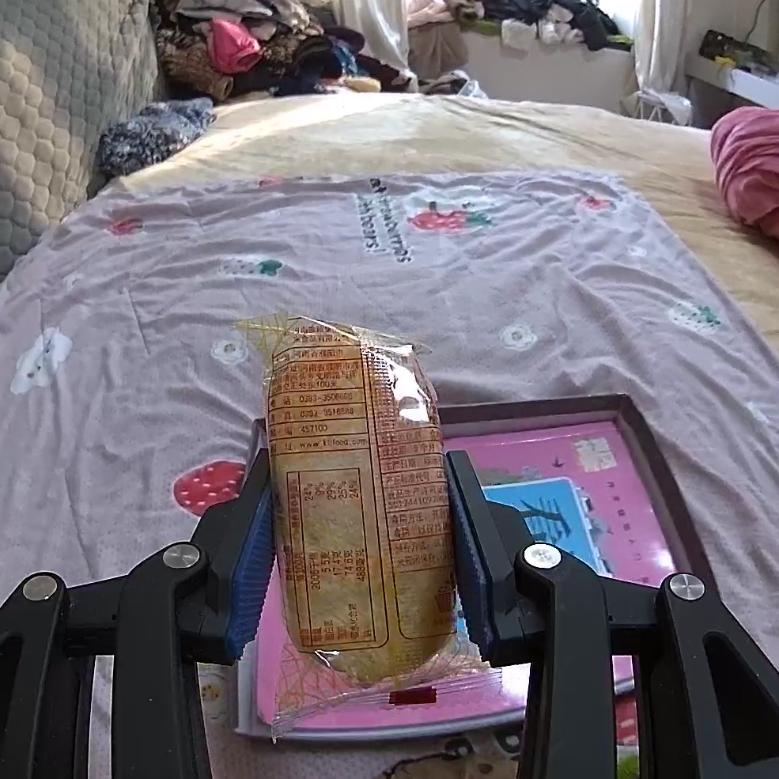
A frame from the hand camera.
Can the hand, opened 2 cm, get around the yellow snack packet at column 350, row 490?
no
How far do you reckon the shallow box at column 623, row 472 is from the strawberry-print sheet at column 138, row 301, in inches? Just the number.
20.3
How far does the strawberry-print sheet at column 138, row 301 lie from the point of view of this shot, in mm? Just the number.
513
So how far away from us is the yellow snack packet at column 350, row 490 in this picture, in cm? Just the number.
10.1
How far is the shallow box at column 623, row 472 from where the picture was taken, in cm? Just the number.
33.8
